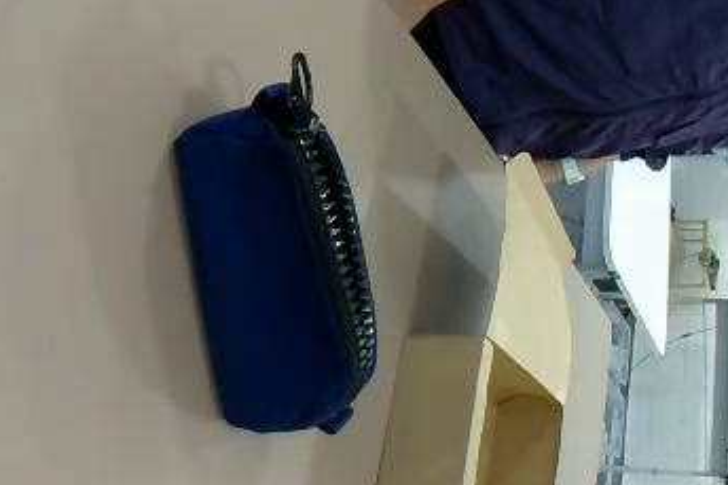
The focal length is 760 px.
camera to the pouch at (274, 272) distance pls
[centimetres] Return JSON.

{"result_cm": 46.1}

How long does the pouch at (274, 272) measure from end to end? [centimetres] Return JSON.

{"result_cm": 20.5}

